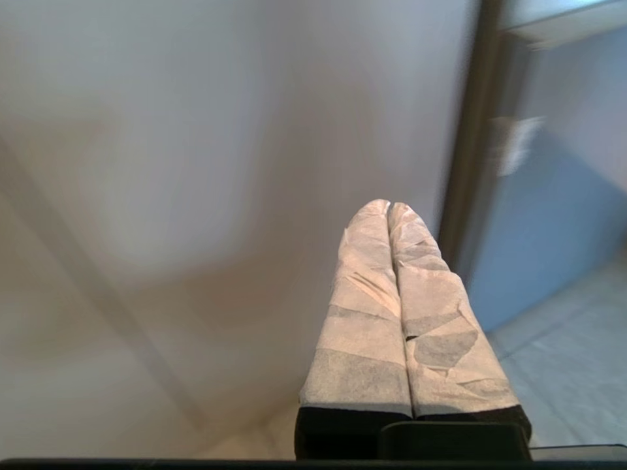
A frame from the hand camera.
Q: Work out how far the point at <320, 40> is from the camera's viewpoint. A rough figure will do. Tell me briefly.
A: 44 cm from the camera.
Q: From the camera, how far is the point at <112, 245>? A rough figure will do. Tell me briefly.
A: Roughly 48 cm from the viewpoint.
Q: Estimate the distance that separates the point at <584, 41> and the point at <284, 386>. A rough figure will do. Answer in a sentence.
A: I'd say 80 cm.
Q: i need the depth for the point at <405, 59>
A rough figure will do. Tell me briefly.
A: 51 cm or so.
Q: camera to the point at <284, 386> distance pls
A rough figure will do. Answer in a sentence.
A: The point at <284, 386> sits about 91 cm away.
